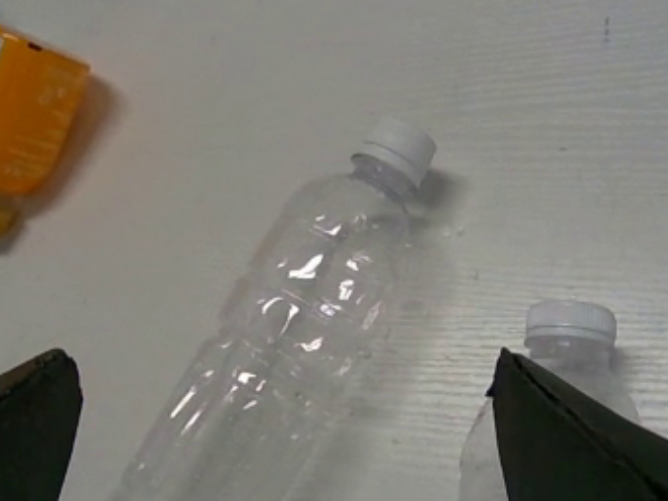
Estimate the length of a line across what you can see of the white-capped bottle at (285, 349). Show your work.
Actual size ≈ 6.4 cm
Edges: (224, 313), (347, 387)
Size in pixels = √((347 − 224)² + (387 − 313)²) = 144 px
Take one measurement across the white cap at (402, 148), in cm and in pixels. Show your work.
Actual size ≈ 3.0 cm
Edges: (370, 132), (431, 164)
Size in pixels = √((431 − 370)² + (164 − 132)²) = 69 px
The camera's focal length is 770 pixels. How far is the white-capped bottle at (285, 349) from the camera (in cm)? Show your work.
Depth = focal length × actual size / size in pixels = 770 × 6.4 / 144 = 34.2 cm
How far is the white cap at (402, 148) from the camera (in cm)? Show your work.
Depth = focal length × actual size / size in pixels = 770 × 3.0 / 69 = 33.5 cm
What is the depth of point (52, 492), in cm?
13.5
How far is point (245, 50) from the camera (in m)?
0.439
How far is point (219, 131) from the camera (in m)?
0.428
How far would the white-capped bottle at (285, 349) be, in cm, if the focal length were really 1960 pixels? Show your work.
Depth = focal length × actual size / size in pixels = 1960 × 6.4 / 144 = 87.1 cm
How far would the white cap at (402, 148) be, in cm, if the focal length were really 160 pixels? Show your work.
Depth = focal length × actual size / size in pixels = 160 × 3.0 / 69 = 7.0 cm
